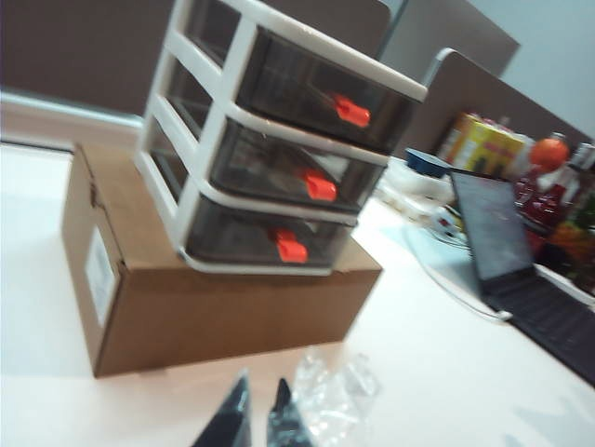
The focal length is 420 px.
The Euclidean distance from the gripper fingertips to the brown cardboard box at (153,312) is twenty-one centimetres.
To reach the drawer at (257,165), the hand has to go left.
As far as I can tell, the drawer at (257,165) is twenty-seven centimetres from the camera.
